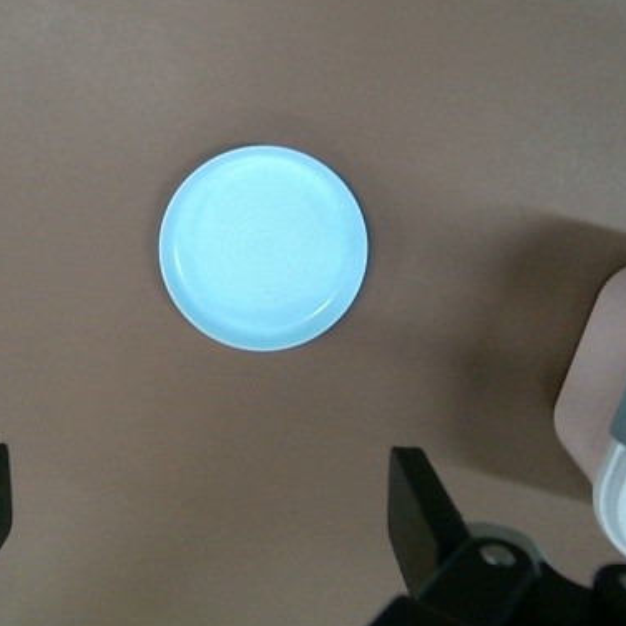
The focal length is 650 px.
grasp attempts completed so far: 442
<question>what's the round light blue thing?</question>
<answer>It's a plate.</answer>
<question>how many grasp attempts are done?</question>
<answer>442 grasp attempts</answer>
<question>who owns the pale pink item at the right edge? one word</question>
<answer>Unknown</answer>
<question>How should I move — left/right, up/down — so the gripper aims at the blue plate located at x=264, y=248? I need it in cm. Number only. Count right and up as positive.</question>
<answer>+3.3, +1.7</answer>
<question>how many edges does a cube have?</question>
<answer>12 edges</answer>
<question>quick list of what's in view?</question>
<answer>Blue plate, black gripper parts, pale pink object, white rounded item, brown surface</answer>
